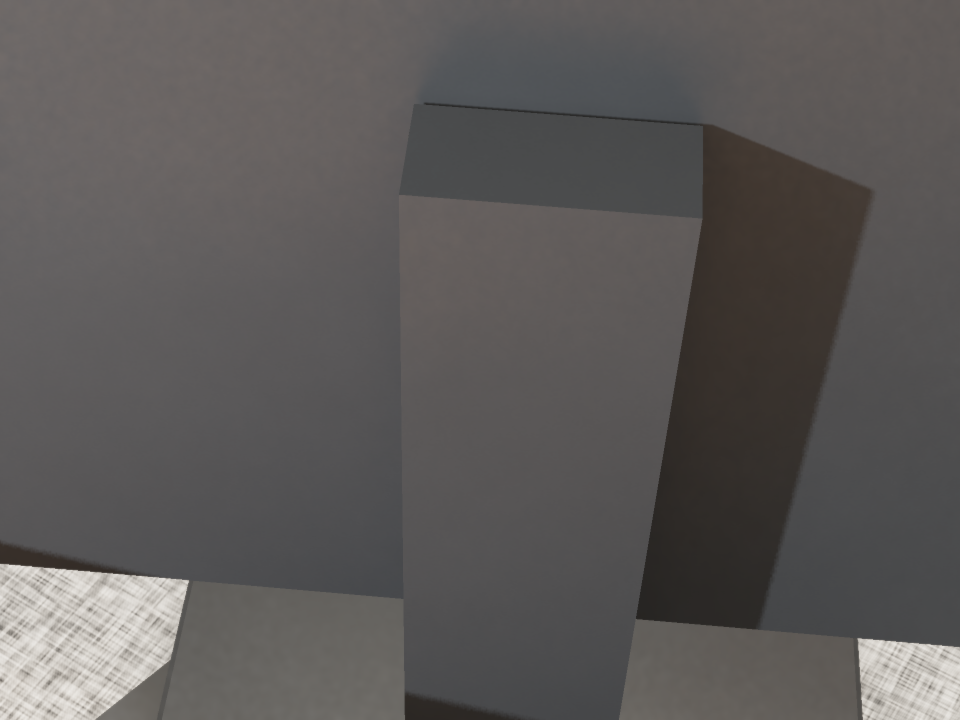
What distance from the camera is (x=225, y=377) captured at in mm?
412

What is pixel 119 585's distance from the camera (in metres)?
0.604

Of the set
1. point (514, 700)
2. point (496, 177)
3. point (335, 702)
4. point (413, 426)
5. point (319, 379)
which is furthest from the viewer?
point (335, 702)

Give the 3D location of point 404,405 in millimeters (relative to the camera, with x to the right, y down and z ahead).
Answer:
(-16, 9, 372)

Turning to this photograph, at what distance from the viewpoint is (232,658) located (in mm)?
574

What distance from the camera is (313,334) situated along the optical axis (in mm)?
398

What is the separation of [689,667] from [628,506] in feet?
0.652

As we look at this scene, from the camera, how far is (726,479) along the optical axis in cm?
42.5

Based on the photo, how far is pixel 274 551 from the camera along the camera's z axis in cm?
46.4

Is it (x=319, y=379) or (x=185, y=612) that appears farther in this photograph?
(x=185, y=612)

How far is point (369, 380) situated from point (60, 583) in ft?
0.778

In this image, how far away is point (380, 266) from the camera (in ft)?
1.247

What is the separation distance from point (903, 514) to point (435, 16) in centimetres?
17.8

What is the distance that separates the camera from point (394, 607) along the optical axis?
1.929ft

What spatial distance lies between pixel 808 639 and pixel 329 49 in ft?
1.044

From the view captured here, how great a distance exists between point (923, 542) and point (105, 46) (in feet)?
0.745

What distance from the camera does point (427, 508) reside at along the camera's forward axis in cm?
39.9

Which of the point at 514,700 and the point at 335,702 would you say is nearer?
the point at 514,700

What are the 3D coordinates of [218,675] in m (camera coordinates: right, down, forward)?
(-0.083, 0.100, 0.570)

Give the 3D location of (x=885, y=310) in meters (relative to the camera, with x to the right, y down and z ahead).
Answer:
(0.085, -0.010, 0.377)

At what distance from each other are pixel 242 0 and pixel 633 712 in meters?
0.307

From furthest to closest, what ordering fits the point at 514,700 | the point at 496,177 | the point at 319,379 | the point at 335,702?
the point at 335,702
the point at 514,700
the point at 319,379
the point at 496,177
